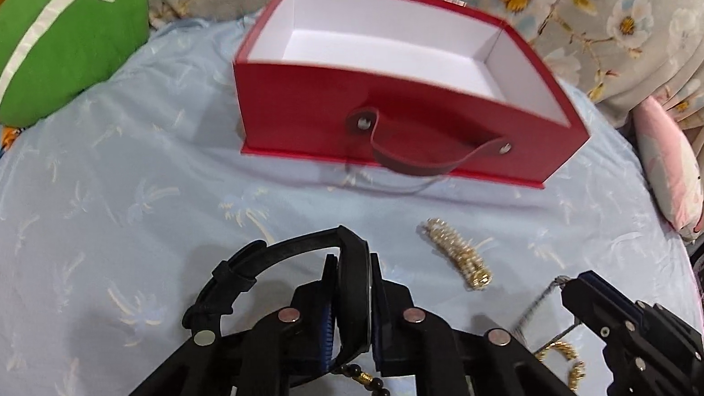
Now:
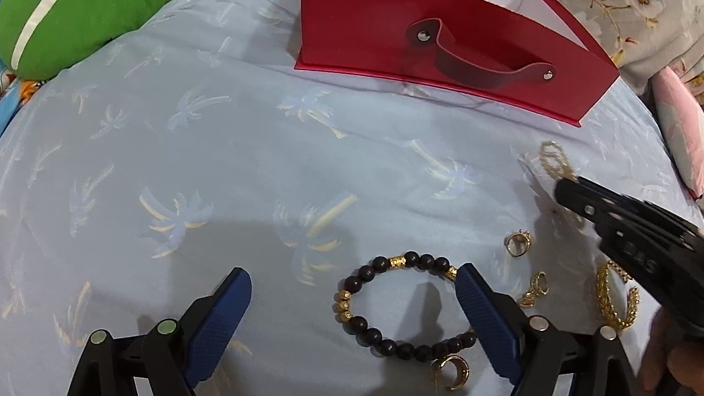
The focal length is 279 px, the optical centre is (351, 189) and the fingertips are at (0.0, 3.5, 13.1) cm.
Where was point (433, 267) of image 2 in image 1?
[347, 372]
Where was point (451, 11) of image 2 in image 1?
[391, 98]
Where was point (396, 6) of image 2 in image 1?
[333, 94]
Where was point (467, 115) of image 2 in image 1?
[408, 204]
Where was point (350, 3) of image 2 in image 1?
[285, 96]
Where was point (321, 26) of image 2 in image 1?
[260, 116]
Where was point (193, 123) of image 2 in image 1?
[147, 219]
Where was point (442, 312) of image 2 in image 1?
out of view
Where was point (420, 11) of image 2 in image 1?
[359, 99]
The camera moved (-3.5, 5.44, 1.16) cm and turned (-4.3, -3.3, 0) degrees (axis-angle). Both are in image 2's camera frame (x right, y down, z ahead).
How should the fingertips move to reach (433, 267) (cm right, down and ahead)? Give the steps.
In image 1: (347, 372)
Lens distortion: too large to triangulate
Depth: about 12.9 cm
Right of the camera: about 4.1 cm
Down from the camera: about 3.8 cm
Offset = (right, down, depth) - fingertips = (4.1, 3.8, 12.9) - (0.0, 3.5, 13.1) = (4.1, 0.3, -0.2) cm
Between the fingers? maybe
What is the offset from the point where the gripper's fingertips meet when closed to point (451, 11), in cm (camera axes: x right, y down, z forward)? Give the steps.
In image 1: (391, 98)
Lens distortion: too large to triangulate
Depth: about 16.4 cm
Right of the camera: about 7.3 cm
Down from the camera: about -13.0 cm
Offset = (right, down, depth) - fingertips = (7.3, -13.0, 16.4) - (0.0, 3.5, 13.1) = (7.3, -16.5, 3.3) cm
Between the fingers? no
